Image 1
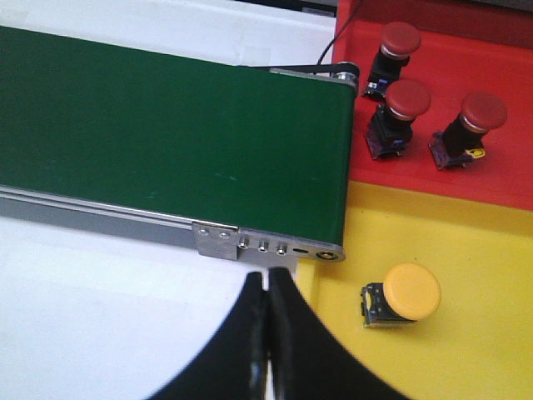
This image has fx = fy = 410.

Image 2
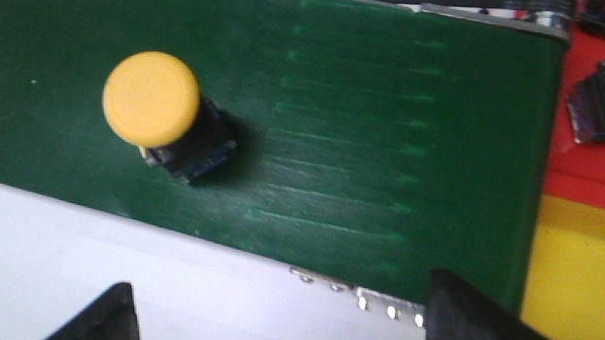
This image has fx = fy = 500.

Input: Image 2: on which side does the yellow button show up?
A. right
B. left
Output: B.
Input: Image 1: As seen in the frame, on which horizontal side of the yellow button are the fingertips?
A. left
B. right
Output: A.
